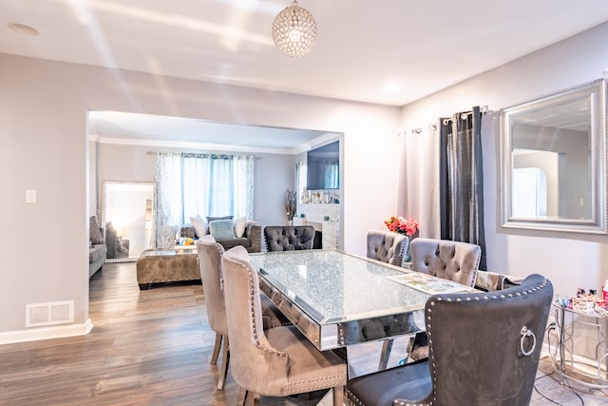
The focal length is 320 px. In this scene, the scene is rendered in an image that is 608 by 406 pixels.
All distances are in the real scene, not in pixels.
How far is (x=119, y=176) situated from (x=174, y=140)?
1295 millimetres

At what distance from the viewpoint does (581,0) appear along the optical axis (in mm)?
1960

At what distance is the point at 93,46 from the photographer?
257cm

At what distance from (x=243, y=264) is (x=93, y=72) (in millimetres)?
2795

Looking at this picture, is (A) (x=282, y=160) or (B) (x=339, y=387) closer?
(B) (x=339, y=387)

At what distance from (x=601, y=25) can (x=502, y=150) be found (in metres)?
1.04

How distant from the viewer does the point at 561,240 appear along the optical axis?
2422 mm

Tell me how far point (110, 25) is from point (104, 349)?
2511mm

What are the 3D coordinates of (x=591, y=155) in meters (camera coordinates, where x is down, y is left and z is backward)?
(-0.34, -2.05, -2.25)

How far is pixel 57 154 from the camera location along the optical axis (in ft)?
9.41

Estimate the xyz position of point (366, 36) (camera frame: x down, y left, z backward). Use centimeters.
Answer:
(-127, -48, -241)

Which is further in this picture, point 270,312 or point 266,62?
point 266,62

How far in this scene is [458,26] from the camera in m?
2.27

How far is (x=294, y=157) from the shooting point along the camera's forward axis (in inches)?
308

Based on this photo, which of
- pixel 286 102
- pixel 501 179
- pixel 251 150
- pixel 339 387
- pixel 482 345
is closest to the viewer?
pixel 482 345

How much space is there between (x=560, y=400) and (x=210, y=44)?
3466 millimetres

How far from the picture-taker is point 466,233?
3080mm

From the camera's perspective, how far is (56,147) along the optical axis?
2.87 meters

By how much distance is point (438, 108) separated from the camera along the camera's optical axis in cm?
356

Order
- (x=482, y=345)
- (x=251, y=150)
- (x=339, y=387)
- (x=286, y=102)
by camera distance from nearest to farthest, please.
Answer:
1. (x=482, y=345)
2. (x=339, y=387)
3. (x=286, y=102)
4. (x=251, y=150)

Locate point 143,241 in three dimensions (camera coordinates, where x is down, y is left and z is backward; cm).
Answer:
(75, 316, -624)

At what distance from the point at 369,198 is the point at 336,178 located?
1.50 m

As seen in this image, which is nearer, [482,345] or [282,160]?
[482,345]
